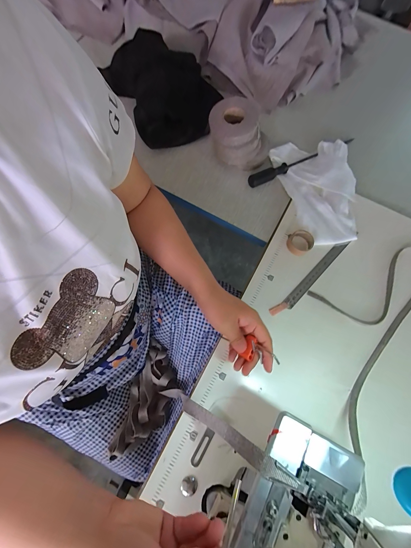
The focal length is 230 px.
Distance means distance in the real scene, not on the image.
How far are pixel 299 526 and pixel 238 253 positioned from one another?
106.8 cm

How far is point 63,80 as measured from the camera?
18.2 cm

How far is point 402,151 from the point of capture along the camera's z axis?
1.03 m

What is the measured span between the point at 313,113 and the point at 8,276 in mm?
702

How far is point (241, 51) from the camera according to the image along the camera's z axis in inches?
20.92

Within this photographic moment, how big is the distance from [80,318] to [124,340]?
186 millimetres

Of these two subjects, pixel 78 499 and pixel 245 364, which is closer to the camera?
pixel 78 499

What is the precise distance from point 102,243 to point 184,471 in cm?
35.4

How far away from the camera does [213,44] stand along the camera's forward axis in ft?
1.77

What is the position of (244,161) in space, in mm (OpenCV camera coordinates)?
(81, -233, 494)

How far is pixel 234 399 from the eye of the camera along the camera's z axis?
372mm

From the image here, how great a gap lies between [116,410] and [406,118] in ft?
4.45

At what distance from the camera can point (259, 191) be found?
1.634 ft

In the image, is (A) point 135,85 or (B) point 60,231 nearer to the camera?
(B) point 60,231

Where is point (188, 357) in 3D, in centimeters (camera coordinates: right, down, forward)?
(-3.9, 19.7, 52.7)

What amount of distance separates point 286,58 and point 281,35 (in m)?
0.09

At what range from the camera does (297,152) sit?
532mm

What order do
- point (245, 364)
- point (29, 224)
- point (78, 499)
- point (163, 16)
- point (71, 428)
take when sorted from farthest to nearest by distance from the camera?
point (163, 16) > point (71, 428) > point (245, 364) > point (78, 499) > point (29, 224)

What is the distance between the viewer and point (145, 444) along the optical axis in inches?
20.50

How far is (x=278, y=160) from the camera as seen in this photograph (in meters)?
0.52

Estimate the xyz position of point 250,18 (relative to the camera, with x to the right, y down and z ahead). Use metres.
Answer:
(0.100, -0.570, 0.547)

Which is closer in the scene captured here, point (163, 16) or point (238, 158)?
point (238, 158)

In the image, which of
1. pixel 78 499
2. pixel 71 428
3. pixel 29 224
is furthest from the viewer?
pixel 71 428
